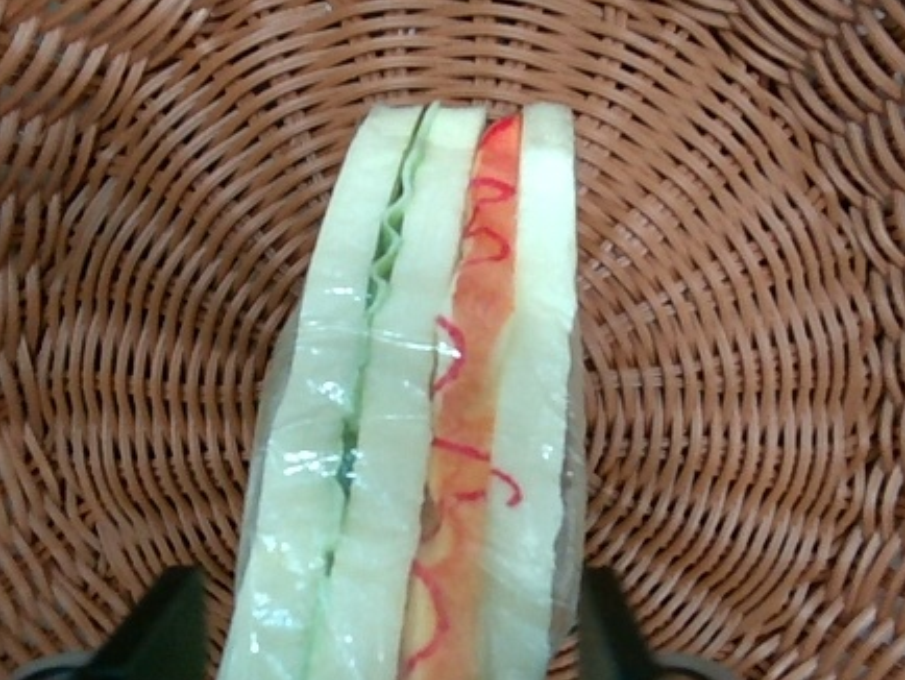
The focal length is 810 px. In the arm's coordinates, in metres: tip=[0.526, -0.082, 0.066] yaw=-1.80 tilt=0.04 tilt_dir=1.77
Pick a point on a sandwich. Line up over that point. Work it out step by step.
Sandwich: pixel (420, 430)
Going straight down, the gripper lands at: (396, 595)
Gap right in the picture ≈ 0.006 m
Gap up in the picture ≈ 0.039 m
Picture right, in the arm's axes = (cos(yaw), sin(yaw)) = (cos(-1.80), sin(-1.80)) = (-0.227, -0.974)
Picture up, in the arm's axes = (-sin(yaw), cos(yaw)) = (0.974, -0.227)
Move = gap right × picture right + gap up × picture up = 0.006 × (-0.227, -0.974) + 0.039 × (0.974, -0.227) = (0.037, -0.015) m
New position = tip + move = (0.526, -0.082) + (0.037, -0.015) = (0.563, -0.097) m
Distance to move = √(0.037² + (-0.015)²) = 0.040 m
Lined up already (within 0.02 m)? 0.040 ≥ 0.02, so no
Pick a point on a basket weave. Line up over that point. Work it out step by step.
Basket weave: pixel (785, 243)
Going straight down, the gripper lands at: (396, 595)
Gap right in the picture ≈ 0.093 m
Gap up in the picture ≈ 0.066 m
Picture right, in the arm's axes = (cos(yaw), sin(yaw)) = (cos(-1.80), sin(-1.80)) = (-0.227, -0.974)
Picture up, in the arm's axes = (-sin(yaw), cos(yaw)) = (0.974, -0.227)
Move = gap right × picture right + gap up × picture up = 0.093 × (-0.227, -0.974) + 0.066 × (0.974, -0.227) = (0.043, -0.106) m
New position = tip + move = (0.526, -0.082) + (0.043, -0.106) = (0.569, -0.188) m
Distance to move = √(0.043² + (-0.106)²) = 0.114 m
Lined up already (within 0.02 m)? 0.114 ≥ 0.02, so no
